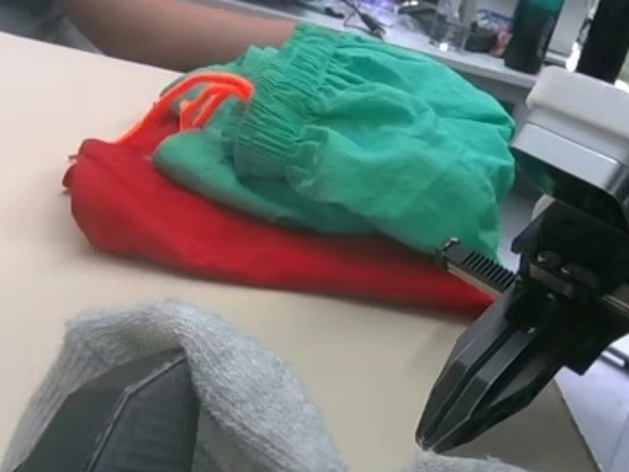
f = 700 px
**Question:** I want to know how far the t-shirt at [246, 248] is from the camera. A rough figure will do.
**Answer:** 13in.

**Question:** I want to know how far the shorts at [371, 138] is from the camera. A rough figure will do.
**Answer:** 14in.

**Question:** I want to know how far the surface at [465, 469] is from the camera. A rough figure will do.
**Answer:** 7in.

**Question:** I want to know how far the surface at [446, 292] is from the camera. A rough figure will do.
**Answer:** 13in.

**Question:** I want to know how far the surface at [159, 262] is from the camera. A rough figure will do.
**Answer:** 13in.

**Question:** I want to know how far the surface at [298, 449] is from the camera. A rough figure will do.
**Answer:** 4in.

